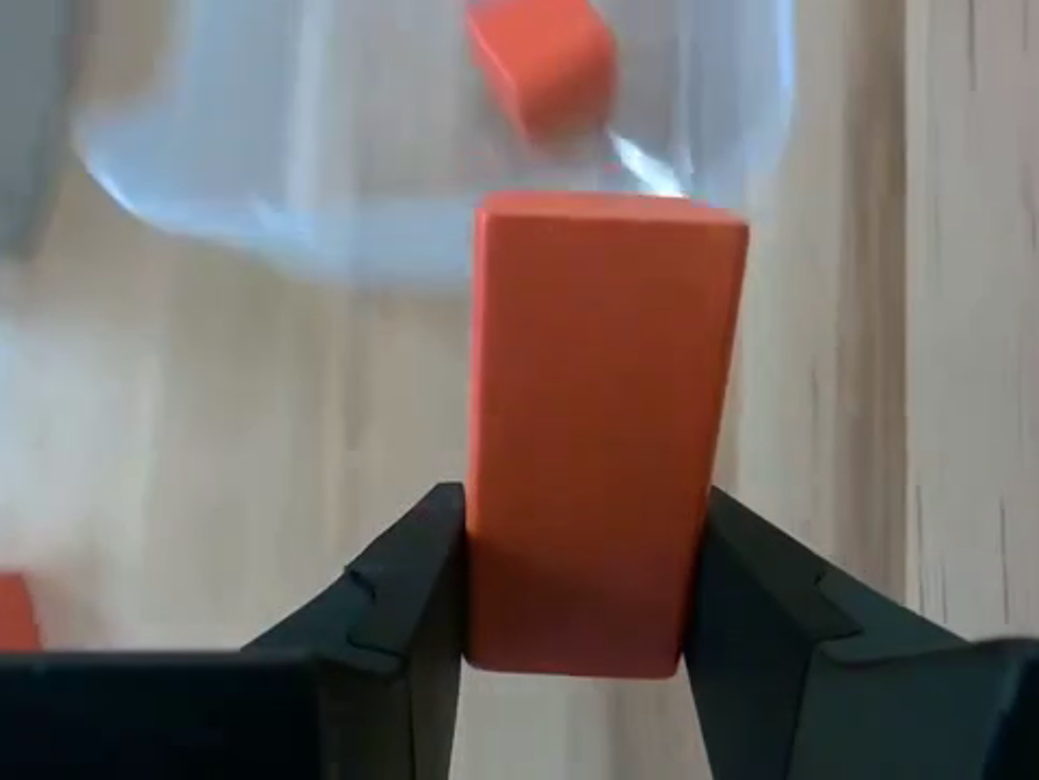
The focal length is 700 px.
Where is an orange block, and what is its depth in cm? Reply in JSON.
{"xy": [609, 269], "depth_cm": 7.5}
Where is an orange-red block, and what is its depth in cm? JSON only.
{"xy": [540, 40], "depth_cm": 18.1}
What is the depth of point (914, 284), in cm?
19.2
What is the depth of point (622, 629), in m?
0.090
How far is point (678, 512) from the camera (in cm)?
8.4
